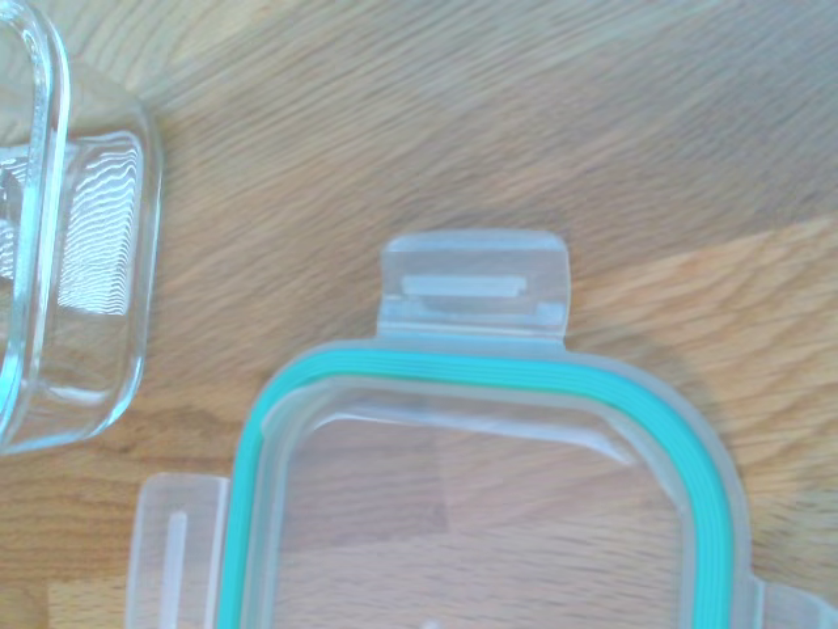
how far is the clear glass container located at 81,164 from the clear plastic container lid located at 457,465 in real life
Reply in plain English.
Estimated: 140 mm.
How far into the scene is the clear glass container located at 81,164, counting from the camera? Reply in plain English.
228 mm, roughly.
